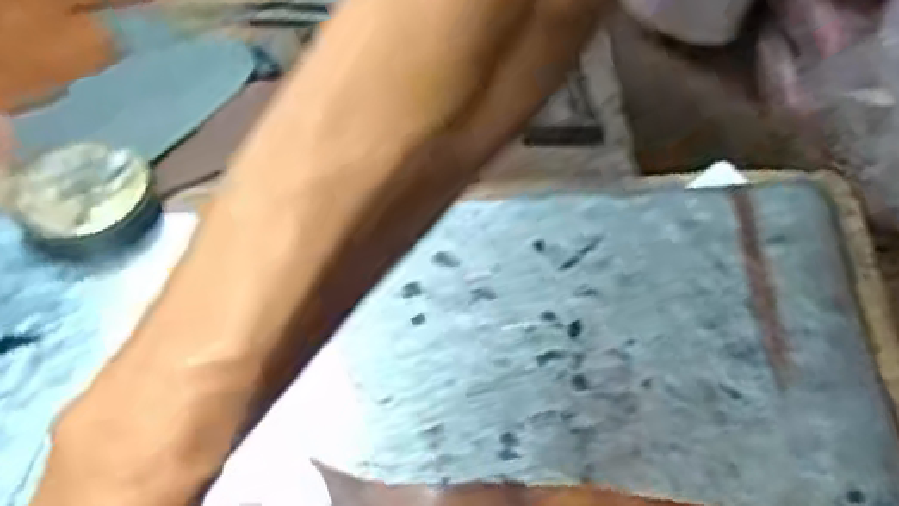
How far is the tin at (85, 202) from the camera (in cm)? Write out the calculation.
Endpoints: (10, 204), (161, 204)
Physical span ≈ 8.6 cm
Span in pixels = 161 - 10 = 151 px
Focal length ≈ 1030 px
Depth = focal length · physical span / span in pixels = 1030 · 8.6 / 151 = 58.7 cm
